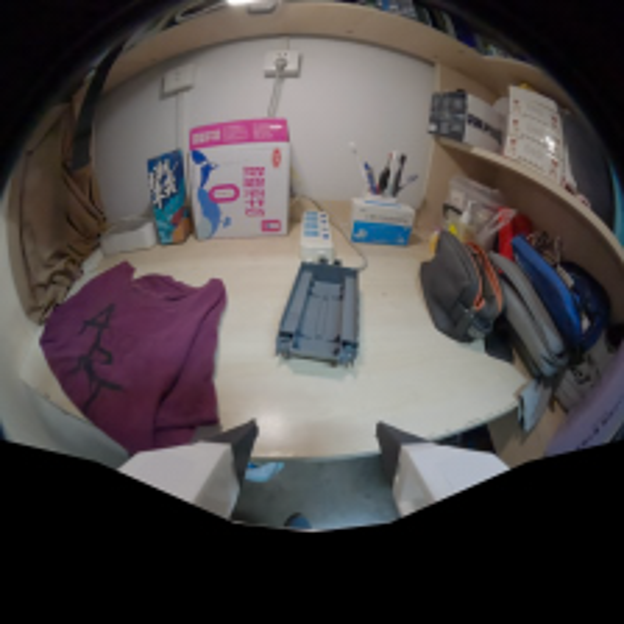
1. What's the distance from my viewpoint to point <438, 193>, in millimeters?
569 mm
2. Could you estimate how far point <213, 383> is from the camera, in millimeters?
255 mm
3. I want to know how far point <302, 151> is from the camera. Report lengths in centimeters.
54.2 cm
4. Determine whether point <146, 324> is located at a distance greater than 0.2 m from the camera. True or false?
true
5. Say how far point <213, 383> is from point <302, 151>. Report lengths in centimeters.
59.1 cm
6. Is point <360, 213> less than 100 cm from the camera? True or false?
true
